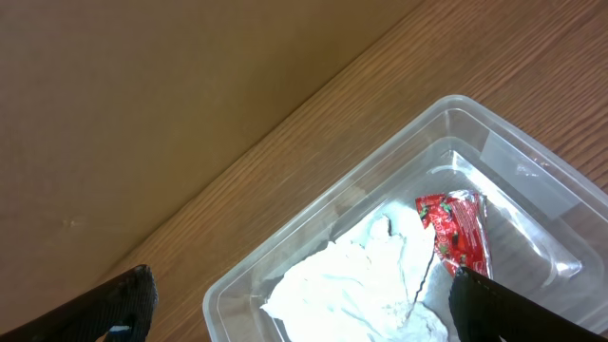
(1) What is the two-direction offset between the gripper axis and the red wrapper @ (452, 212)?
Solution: Shift 5.9 inches right and 3.8 inches down.
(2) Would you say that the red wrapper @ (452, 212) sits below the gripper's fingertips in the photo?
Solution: No.
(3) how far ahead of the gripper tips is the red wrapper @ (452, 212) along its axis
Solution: 7.6 inches along the approach axis.
